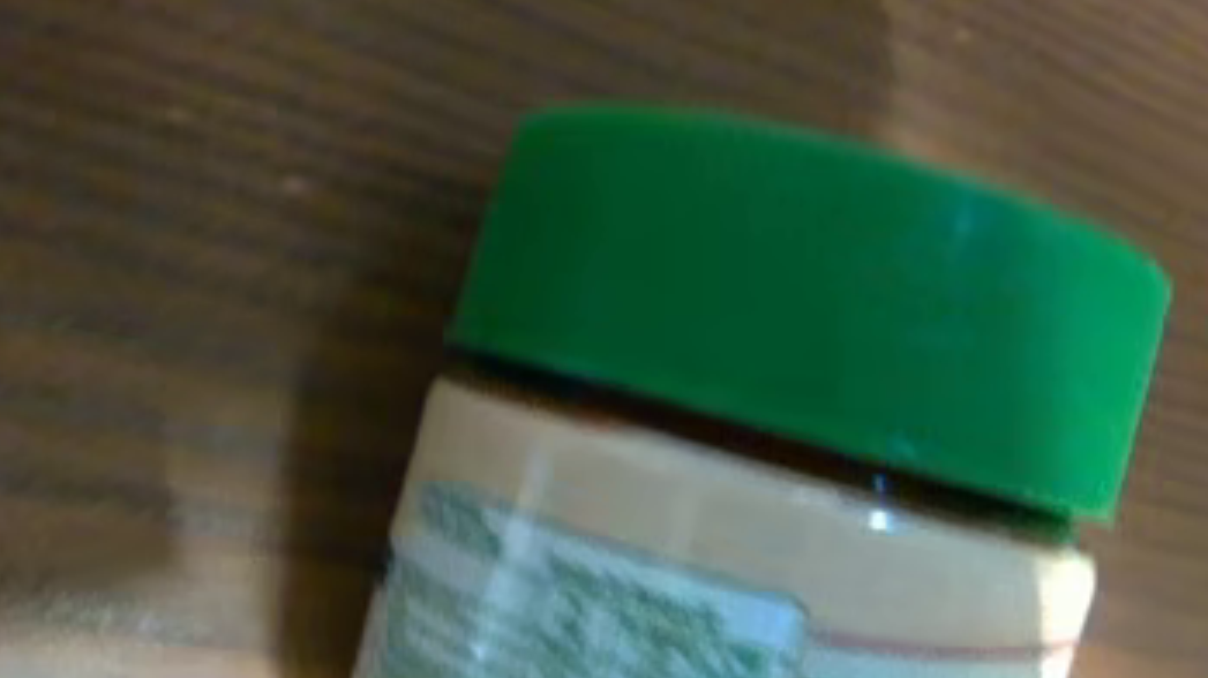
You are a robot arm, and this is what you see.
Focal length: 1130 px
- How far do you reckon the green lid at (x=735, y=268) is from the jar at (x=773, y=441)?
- 13 millimeters.
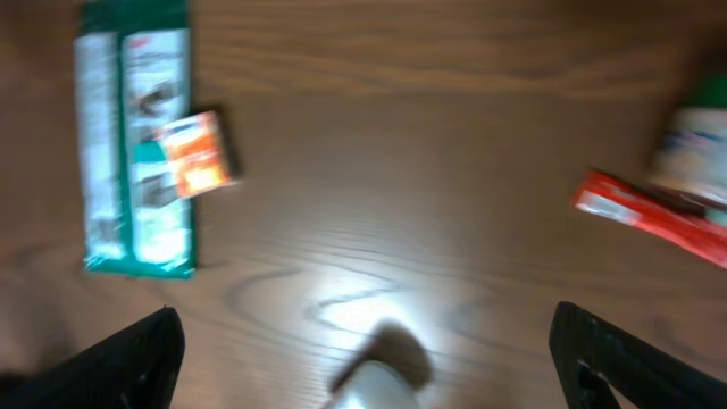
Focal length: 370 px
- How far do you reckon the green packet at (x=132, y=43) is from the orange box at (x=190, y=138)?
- 130 millimeters.
